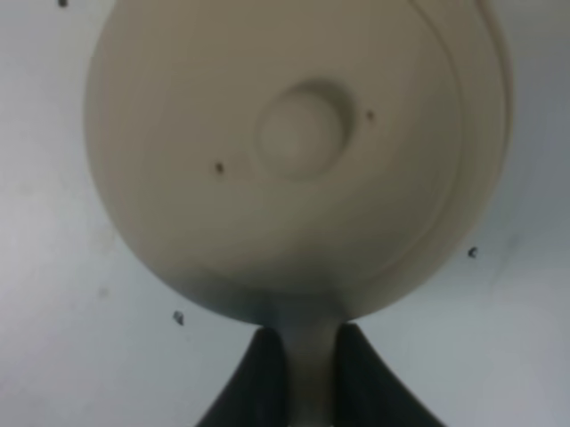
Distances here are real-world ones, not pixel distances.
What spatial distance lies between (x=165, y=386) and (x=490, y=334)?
111mm

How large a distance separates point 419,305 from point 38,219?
0.12 m

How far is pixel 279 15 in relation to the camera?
5.55 inches

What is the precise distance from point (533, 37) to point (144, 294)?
0.14m

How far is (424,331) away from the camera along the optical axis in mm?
183

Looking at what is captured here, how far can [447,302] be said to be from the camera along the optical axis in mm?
181

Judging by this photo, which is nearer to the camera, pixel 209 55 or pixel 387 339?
pixel 209 55

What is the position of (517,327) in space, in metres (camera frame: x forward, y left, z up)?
(0.185, -0.080, -0.038)

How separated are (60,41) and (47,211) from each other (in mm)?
50

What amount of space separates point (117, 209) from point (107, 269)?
0.02 m

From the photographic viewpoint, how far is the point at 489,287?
0.593 feet

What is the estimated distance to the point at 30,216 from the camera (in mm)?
163

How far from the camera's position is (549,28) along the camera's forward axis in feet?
0.53

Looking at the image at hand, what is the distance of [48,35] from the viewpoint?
0.498 ft

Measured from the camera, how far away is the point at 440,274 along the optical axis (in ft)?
0.58

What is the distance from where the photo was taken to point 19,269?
0.17 metres

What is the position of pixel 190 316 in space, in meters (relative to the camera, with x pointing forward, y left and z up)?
(0.174, 0.030, -0.032)

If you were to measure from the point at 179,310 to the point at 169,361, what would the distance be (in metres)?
0.02

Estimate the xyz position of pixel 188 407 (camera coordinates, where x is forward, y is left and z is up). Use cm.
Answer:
(18.2, 3.2, -6.4)

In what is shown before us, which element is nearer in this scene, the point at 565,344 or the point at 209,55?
the point at 209,55
